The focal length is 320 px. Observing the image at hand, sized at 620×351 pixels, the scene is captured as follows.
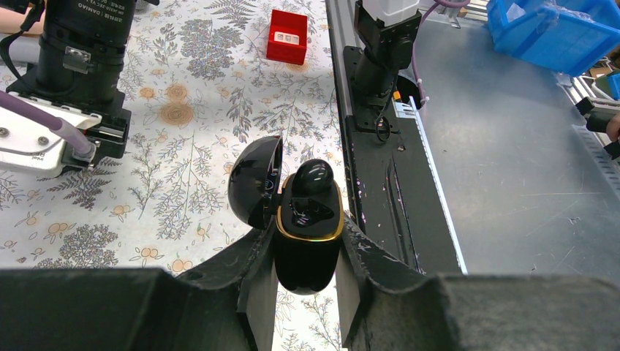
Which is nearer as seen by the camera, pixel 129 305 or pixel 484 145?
pixel 129 305

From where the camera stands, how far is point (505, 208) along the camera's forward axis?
1.504ft

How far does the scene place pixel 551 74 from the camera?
69.6 centimetres

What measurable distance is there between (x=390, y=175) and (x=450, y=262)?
137 millimetres

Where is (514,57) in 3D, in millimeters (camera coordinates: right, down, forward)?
(454, -272, 696)

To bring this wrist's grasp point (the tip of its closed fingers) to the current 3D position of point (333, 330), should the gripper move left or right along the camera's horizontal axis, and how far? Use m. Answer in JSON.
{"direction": "right", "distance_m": 0.025}

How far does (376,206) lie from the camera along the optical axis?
41.6cm

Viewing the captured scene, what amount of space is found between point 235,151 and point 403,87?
339 millimetres

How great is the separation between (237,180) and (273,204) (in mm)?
14

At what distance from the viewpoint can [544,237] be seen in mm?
445

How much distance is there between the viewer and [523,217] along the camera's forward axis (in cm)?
45.6

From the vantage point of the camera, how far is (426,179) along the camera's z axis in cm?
45.5

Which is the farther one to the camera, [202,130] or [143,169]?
[202,130]

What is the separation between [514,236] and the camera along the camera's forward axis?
43.5 cm

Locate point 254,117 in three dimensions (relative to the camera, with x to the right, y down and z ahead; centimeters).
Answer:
(-8.2, -8.9, 45.6)

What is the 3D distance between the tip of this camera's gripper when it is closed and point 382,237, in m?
0.266

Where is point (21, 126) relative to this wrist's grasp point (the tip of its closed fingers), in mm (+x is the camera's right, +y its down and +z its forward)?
(-187, -53, 54)

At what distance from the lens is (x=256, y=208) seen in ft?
0.319

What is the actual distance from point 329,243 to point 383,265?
0.020m

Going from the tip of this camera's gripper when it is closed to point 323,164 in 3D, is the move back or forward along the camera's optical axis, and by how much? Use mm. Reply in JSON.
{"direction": "back", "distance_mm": 25}

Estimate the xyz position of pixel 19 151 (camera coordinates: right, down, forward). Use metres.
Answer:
(-0.188, -0.017, 0.201)

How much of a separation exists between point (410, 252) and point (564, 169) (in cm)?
35.8

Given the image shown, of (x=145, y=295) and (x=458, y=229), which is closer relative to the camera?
(x=145, y=295)

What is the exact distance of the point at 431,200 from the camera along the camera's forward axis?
437 mm

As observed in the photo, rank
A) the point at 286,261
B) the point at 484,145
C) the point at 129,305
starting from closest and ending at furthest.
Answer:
the point at 129,305, the point at 286,261, the point at 484,145

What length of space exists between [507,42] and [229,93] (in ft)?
1.977

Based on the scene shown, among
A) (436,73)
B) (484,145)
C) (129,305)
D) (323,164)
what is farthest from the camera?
(436,73)
